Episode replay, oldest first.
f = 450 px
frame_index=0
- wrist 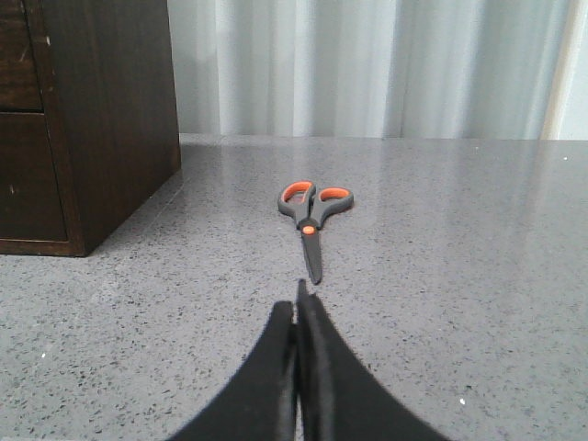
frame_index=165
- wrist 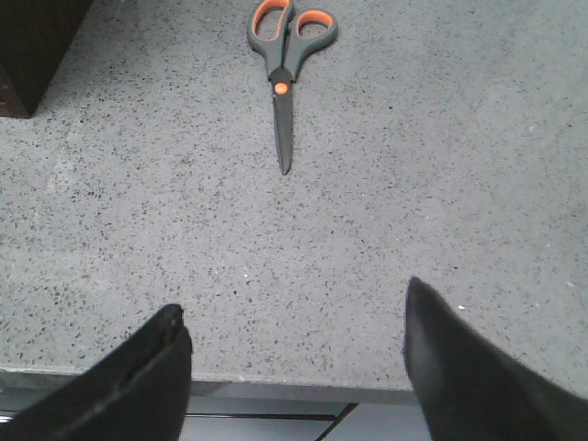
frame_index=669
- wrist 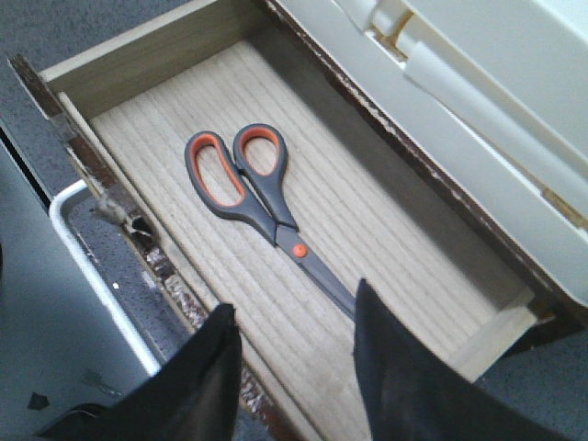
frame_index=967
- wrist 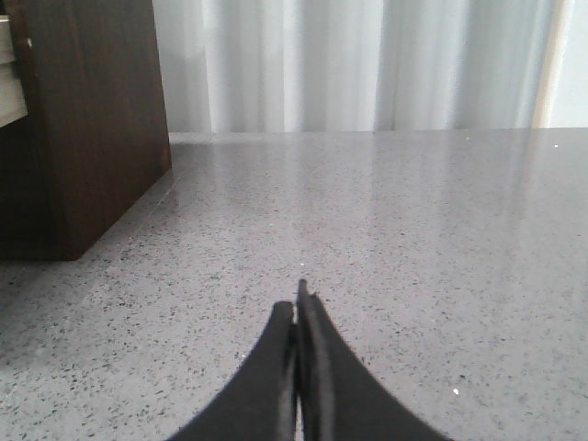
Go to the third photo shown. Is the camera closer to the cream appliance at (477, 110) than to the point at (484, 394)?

No.

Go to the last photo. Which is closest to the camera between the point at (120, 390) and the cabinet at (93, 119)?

The point at (120, 390) is nearer.

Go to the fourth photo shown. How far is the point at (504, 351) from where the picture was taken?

Roughly 25 centimeters.

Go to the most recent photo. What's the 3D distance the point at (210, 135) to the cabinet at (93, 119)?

My estimate is 40 centimeters.

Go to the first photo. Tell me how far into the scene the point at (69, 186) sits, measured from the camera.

Depth: 33 centimeters.

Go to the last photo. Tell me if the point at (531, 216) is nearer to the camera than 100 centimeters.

Yes.

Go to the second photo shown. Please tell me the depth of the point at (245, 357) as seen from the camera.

It's 24 centimeters away.

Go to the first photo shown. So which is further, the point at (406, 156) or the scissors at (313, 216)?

The point at (406, 156), I'd say.

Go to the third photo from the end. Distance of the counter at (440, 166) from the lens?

That's 33 centimeters.

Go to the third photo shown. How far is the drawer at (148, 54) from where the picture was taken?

The camera is 34 centimeters from the drawer at (148, 54).

